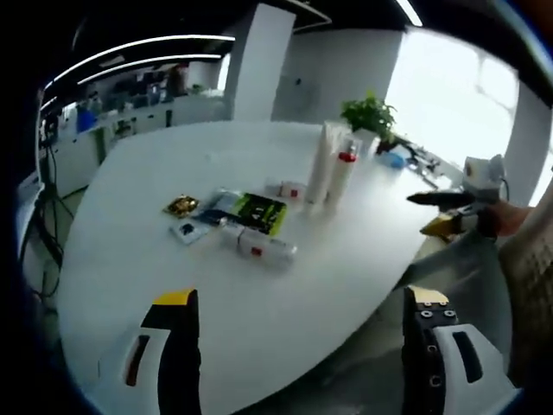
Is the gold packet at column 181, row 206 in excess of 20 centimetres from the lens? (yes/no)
yes
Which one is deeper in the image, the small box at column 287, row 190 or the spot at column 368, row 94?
spot at column 368, row 94
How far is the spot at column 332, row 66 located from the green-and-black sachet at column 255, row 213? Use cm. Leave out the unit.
302.0
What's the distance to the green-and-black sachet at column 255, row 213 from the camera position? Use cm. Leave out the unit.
33.8
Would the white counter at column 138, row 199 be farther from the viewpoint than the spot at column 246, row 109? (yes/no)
no
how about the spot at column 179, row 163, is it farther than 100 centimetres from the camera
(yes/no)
no
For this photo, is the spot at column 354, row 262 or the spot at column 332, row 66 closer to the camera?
spot at column 354, row 262
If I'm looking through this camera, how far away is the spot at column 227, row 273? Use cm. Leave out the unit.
22.8
